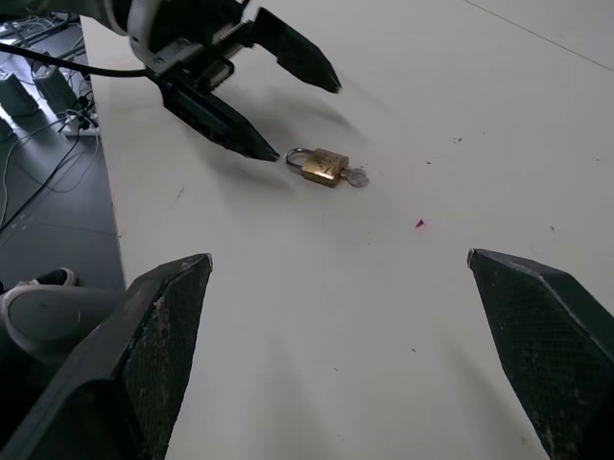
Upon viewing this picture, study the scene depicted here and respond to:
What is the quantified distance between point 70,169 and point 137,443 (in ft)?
4.784

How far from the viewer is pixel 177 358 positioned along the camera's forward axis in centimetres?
7.6

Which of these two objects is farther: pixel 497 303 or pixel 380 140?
pixel 380 140

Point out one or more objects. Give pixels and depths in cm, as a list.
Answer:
- padlock (324, 165): 23.9 cm

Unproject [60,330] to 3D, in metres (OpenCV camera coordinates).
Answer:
(-0.219, 0.090, 0.339)

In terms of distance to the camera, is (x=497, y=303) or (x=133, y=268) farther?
(x=133, y=268)

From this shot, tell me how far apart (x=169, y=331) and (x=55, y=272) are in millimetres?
1121

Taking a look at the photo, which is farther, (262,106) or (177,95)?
(262,106)

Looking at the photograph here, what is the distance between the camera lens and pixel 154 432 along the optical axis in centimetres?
6.6

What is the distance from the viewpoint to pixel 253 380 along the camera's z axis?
16.7 centimetres

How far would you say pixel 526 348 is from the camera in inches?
3.01

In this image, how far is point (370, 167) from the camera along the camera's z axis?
24.6 centimetres

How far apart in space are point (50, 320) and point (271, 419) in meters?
0.286

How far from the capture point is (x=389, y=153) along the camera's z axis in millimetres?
253

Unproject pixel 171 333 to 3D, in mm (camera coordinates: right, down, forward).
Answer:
(-26, 20, 74)

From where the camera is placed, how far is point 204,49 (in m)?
0.225

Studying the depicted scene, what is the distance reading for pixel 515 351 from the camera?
81mm

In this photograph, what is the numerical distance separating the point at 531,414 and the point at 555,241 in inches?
6.01
